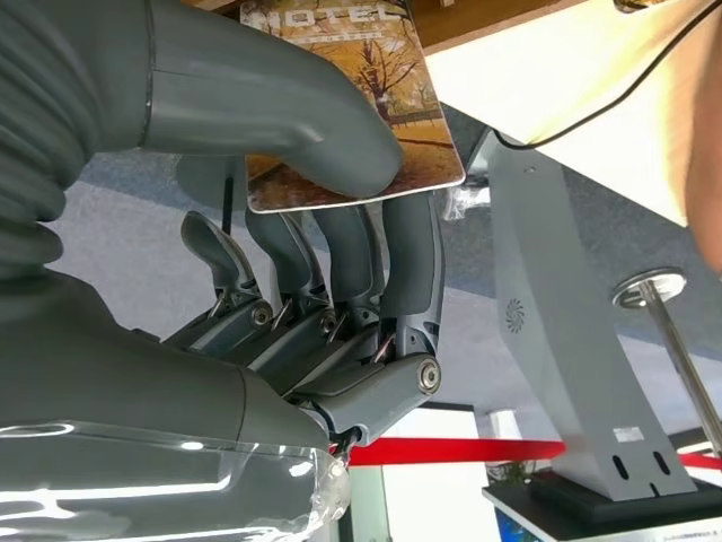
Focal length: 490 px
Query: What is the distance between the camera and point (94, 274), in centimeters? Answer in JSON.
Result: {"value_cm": 180.9}
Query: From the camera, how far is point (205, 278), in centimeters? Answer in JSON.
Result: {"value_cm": 193.2}
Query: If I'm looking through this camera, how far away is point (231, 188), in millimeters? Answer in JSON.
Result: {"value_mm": 1485}
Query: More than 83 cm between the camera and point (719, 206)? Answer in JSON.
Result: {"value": false}
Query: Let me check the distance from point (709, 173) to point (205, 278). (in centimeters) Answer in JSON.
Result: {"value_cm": 178.7}
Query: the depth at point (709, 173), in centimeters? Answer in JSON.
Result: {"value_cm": 38.9}
